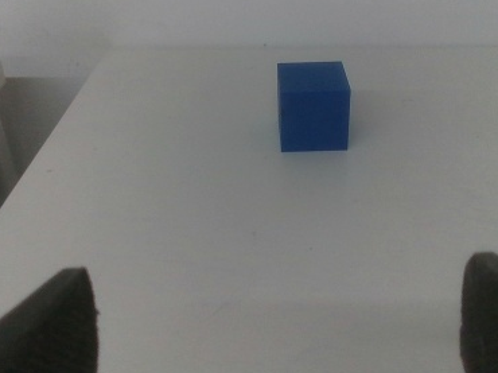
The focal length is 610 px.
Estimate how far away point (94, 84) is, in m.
0.580
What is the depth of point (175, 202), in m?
0.410
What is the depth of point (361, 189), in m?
0.416
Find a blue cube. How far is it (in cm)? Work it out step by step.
Location: (312, 81)
Endpoints: (312, 62), (315, 149)
Apparent span = sqrt((315 - 312)^2 + (149 - 62)^2) = 87 px
True span ≈ 6.6 cm
Depth = focal length * true span / apparent span = 610 * 6.6 / 87 = 46.3 cm
